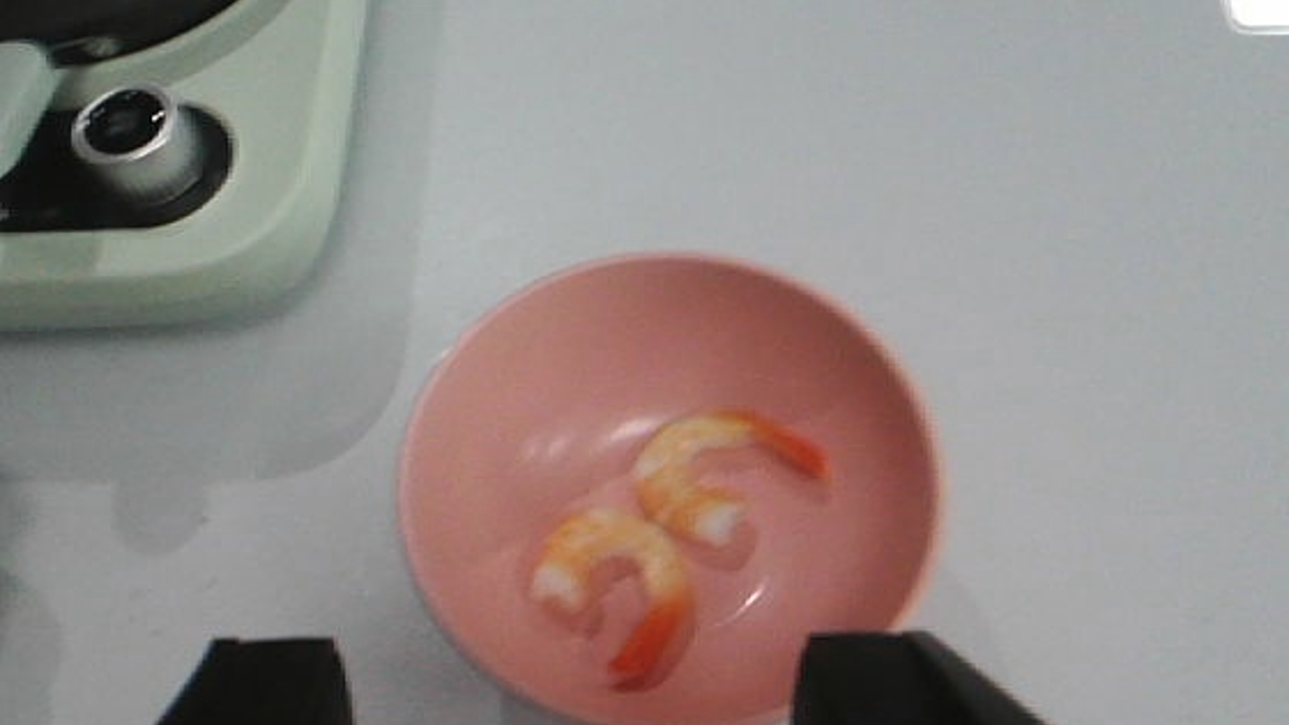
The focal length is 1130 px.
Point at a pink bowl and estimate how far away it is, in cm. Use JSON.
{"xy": [535, 417], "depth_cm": 33.7}
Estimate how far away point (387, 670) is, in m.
0.334
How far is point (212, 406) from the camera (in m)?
0.385
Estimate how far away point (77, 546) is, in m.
0.365
